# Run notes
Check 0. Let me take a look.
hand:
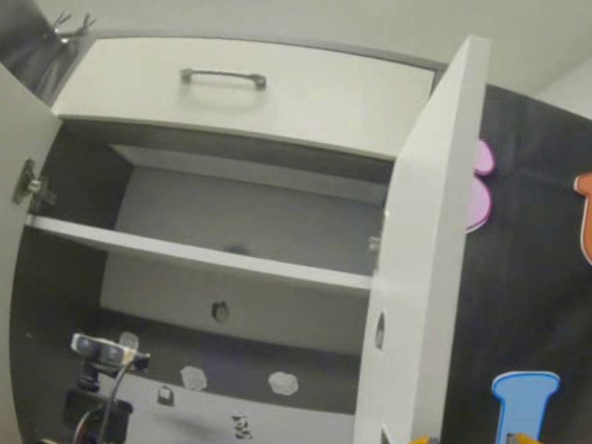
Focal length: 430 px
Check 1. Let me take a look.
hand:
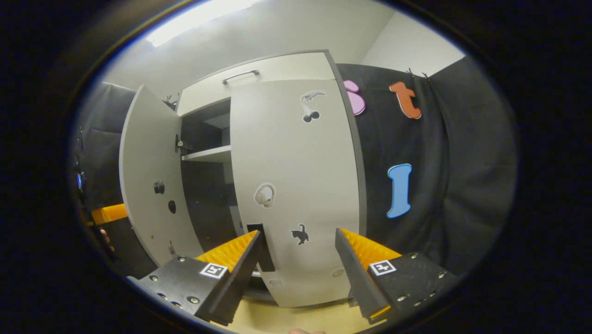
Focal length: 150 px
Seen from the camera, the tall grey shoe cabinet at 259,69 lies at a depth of 33.2 cm.
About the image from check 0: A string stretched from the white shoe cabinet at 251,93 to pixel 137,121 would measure 15.2 cm.
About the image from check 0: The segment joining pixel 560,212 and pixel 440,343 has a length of 74.2 cm.
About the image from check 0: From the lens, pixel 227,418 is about 66.1 cm away.
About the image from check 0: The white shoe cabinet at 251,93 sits 49.5 cm from the camera.
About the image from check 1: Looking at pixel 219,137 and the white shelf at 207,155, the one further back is pixel 219,137.
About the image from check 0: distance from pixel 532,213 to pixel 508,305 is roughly 22.4 cm
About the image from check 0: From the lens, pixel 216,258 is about 45.0 cm away.
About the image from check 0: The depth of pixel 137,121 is 50.0 cm.
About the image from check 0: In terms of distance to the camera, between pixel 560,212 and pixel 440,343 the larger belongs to pixel 560,212.
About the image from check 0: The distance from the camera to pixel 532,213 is 74.2 cm.
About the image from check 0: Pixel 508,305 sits 69.7 cm from the camera.
